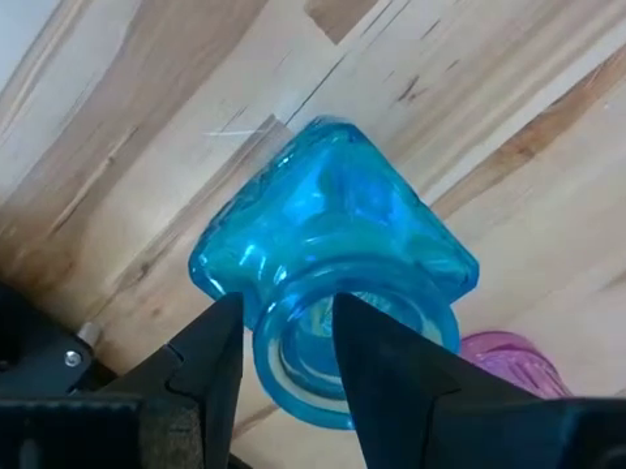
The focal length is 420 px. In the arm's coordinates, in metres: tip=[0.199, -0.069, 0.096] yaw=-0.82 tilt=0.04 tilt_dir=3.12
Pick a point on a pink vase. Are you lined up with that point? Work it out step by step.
Pink vase: at (497, 351)
Going straight down, the gripper lands at: (294, 309)
Error right in the picture ≈ 0.118 m
Error up in the picture ≈ -0.084 m
Picture right, in the arm's axes = (cos(yaw), sin(yaw)) = (cos(-0.82), sin(-0.82)) = (0.682, -0.731)
Picture up, in the arm's axes = (-sin(yaw), cos(yaw)) = (0.731, 0.682)
Move = error right × picture right + error up × picture up = 0.118 × (0.682, -0.731) + (-0.084) × (0.731, 0.682) = (0.019, -0.144) m
New position = tip + move = (0.199, -0.069) + (0.019, -0.144) = (0.218, -0.213) m
Length of the move = √(0.019² + (-0.144)²) = 0.145 m
Lined up (within 0.02 m)? 0.145 ≥ 0.02, so no
